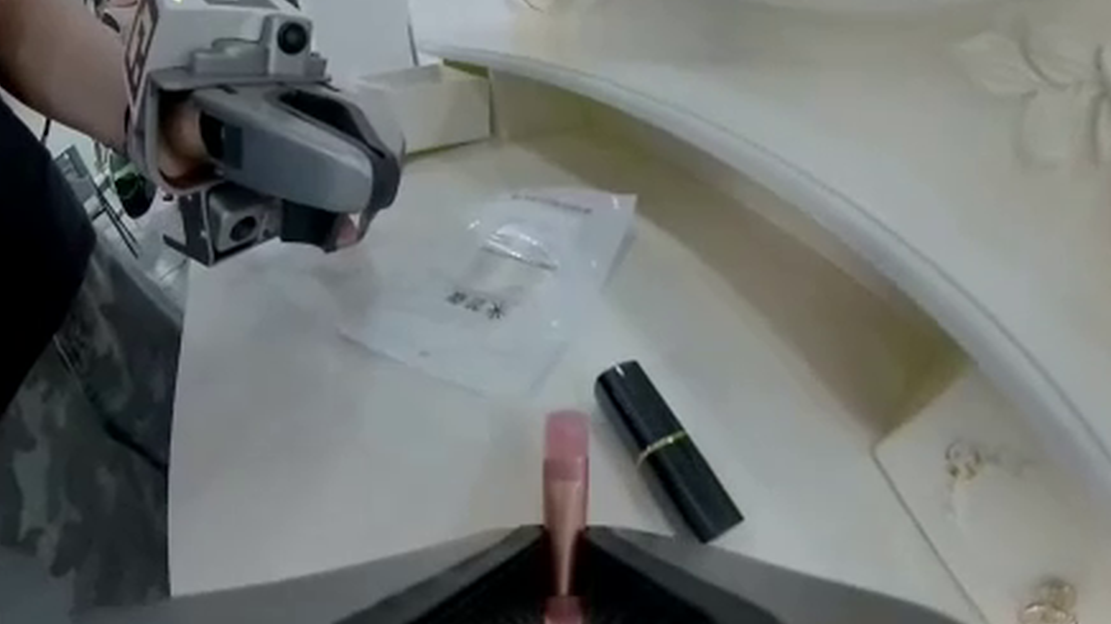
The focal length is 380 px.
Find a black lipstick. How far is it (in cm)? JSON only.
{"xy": [671, 449], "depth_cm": 13.1}
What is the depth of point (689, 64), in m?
0.26
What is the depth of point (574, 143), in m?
0.34
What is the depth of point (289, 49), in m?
0.15
